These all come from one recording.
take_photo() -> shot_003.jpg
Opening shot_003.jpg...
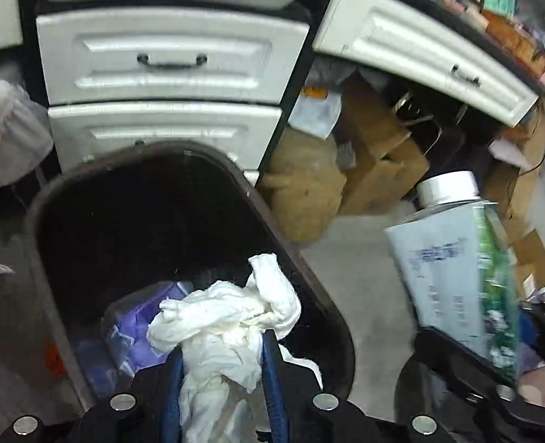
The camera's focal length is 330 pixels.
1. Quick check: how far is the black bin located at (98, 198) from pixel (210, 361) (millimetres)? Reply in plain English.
Around 259 millimetres, point to point.
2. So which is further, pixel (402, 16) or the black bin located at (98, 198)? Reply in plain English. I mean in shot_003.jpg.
That's pixel (402, 16).
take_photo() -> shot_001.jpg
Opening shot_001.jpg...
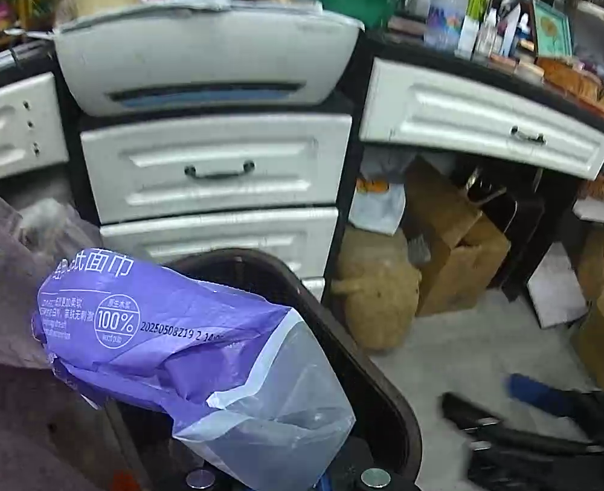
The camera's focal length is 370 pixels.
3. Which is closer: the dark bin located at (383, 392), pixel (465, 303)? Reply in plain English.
The dark bin located at (383, 392) sits closer.
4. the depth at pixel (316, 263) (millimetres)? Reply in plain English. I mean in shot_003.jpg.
I'd say 949 millimetres.
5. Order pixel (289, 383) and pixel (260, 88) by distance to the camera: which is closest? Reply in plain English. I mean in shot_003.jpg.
Pixel (289, 383) is the nearer one.
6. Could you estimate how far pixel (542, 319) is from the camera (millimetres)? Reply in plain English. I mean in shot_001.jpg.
It's about 1115 millimetres away.
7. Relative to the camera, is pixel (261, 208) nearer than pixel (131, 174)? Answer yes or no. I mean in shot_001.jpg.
No
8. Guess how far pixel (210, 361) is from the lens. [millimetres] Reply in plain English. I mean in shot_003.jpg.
Pixel (210, 361) sits about 96 millimetres away.
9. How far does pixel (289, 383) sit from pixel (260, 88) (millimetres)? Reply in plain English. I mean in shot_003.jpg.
Roughly 559 millimetres in a straight line.
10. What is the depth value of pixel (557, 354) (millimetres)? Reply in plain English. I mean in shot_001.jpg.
The camera is 1028 millimetres from pixel (557, 354).
